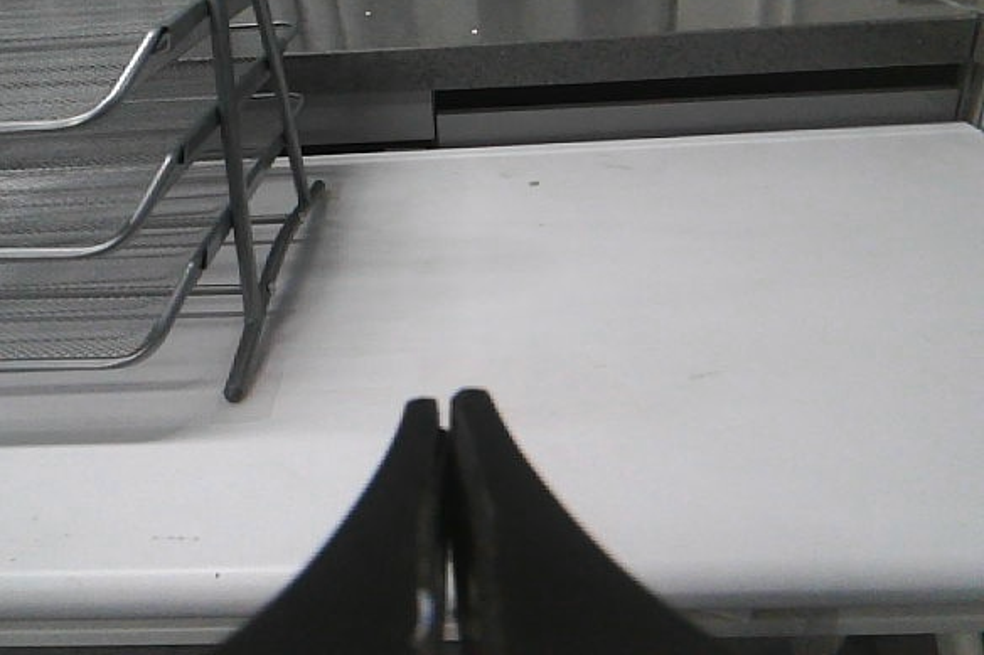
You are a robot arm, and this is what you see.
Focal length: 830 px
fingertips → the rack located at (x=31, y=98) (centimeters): 35.8
